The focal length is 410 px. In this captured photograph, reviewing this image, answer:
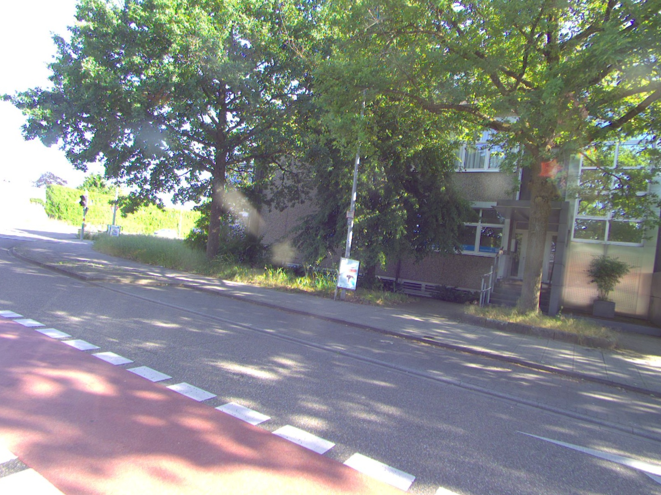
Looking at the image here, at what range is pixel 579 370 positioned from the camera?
277 inches

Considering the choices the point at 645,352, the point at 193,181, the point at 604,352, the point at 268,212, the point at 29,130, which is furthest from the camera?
the point at 268,212

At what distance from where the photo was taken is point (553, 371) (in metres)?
6.93

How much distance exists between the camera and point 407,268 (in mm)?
20501

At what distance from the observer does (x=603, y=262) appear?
1423 centimetres

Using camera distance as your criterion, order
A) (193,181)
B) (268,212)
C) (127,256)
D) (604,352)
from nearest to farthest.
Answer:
(604,352)
(127,256)
(193,181)
(268,212)

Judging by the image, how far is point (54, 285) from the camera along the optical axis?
9.88 m

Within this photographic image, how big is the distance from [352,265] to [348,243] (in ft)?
6.51

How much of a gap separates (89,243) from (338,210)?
1852 centimetres

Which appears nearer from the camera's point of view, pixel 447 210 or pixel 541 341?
pixel 541 341

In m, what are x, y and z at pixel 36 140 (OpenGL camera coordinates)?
(-9.98, 3.49, -13.95)

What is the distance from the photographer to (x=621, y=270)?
1390 cm

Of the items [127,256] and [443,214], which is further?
[127,256]

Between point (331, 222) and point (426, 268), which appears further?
point (426, 268)

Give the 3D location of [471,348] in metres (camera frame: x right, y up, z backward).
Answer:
(2.68, -1.86, -7.68)

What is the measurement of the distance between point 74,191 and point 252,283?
6199cm

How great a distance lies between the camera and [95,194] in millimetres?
66016

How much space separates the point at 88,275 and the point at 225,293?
393 centimetres

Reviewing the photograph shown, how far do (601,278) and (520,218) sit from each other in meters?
4.27

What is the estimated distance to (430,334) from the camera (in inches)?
341

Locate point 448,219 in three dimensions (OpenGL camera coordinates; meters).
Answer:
(4.25, 0.97, -14.67)

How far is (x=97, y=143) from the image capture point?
49.2 ft

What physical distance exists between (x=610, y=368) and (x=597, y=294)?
34.2 ft
